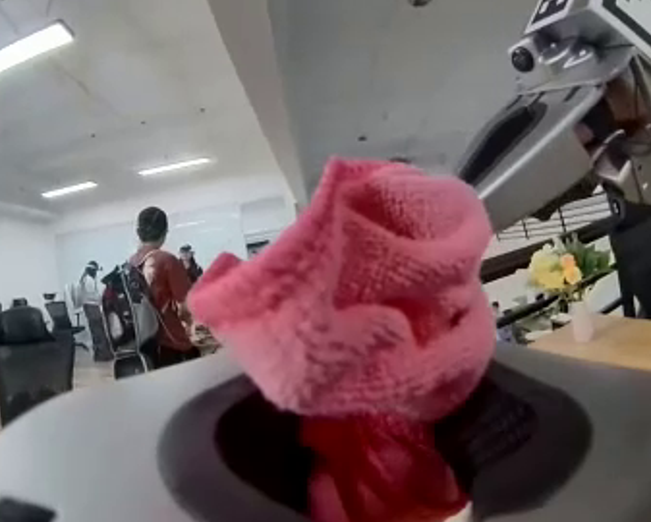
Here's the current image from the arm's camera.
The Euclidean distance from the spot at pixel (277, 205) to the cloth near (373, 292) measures 5.376 m.
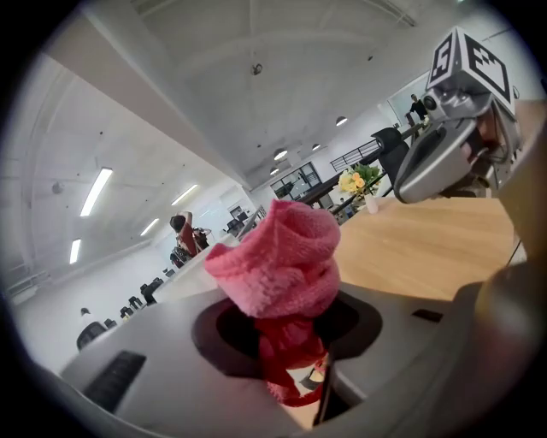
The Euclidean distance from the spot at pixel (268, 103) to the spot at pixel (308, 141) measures 3.902 m.
